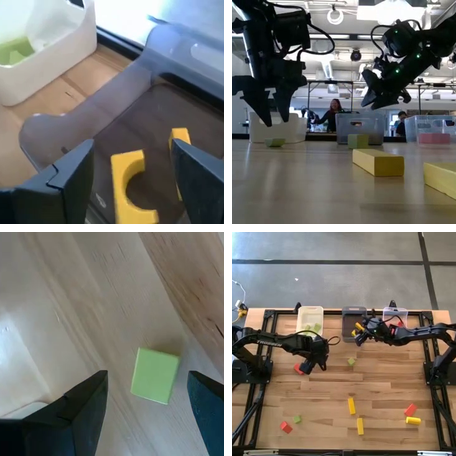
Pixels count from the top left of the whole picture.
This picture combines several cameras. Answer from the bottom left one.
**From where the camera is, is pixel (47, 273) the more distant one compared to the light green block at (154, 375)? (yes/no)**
Yes.

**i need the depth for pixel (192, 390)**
9.7 centimeters.

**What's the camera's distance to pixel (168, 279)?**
13.8 centimeters.

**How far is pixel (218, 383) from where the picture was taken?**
8.4 centimeters.

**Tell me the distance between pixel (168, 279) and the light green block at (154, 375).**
6.8 centimeters.

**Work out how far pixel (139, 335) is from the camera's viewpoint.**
15.4 centimeters.

